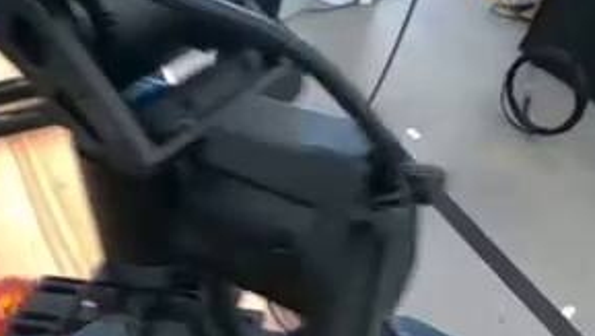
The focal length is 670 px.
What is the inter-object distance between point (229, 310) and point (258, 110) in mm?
95

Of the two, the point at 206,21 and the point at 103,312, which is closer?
the point at 206,21

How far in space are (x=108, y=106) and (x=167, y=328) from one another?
0.330 ft

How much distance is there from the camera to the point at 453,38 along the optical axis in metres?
2.626

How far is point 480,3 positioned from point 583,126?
756 millimetres

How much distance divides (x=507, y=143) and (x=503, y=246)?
449 mm

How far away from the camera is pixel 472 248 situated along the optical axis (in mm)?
1850

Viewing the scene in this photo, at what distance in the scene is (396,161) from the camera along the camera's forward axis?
22.5 centimetres

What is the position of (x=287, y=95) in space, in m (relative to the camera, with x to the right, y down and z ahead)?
(-0.005, -0.027, 0.257)

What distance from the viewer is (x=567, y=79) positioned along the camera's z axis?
2.273 metres

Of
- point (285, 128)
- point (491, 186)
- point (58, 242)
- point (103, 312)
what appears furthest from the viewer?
point (491, 186)

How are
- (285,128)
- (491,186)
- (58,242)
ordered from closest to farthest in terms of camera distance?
(285,128), (58,242), (491,186)

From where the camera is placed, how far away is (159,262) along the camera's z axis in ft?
0.858

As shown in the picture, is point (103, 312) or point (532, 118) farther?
point (532, 118)

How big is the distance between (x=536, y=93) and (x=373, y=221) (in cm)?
229.9

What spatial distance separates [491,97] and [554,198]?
0.463m

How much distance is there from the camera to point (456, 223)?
1911mm

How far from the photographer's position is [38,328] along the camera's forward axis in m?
0.313

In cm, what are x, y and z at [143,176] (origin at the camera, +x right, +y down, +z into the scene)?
(-5.7, 0.3, 24.1)

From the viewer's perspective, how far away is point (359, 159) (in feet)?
0.699

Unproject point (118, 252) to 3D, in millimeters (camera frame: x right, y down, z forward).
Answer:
(-73, 34, 266)

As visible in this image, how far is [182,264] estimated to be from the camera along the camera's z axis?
0.847 ft
